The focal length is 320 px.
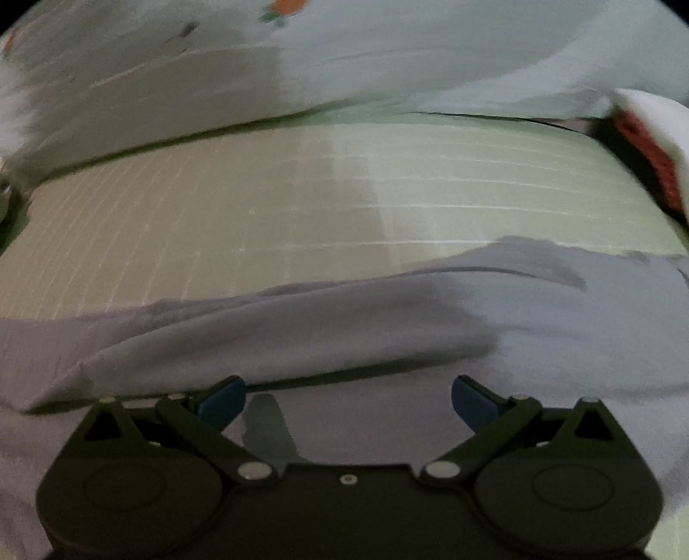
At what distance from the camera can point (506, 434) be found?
66 millimetres

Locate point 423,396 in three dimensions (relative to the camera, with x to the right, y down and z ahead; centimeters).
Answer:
(3.6, 5.0, 15.3)

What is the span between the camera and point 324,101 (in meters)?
0.331

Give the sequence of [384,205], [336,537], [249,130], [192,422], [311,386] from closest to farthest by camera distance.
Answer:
[336,537] < [192,422] < [311,386] < [384,205] < [249,130]

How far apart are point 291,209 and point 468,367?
180 mm

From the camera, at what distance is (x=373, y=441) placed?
0.461 ft

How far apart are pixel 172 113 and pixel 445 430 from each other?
1.394ft

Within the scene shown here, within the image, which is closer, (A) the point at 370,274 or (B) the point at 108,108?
(A) the point at 370,274

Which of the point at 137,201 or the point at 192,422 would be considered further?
the point at 137,201

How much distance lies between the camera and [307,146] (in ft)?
1.044

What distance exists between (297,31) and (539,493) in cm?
36.6

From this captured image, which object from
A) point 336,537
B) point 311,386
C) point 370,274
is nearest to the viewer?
point 336,537

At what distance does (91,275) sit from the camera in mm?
214

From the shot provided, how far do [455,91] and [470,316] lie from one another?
331 mm

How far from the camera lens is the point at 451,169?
0.293 metres

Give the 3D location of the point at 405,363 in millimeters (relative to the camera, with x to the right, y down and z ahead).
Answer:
(28, 34, 160)

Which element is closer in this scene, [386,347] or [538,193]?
[386,347]

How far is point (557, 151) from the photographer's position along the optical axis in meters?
0.351

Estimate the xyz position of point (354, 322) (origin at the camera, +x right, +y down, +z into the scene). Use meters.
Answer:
(0.001, 0.012, 0.159)

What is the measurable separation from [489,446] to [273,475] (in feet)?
0.153

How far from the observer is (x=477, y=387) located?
0.346 ft

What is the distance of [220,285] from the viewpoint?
0.205m

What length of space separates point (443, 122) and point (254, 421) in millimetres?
405
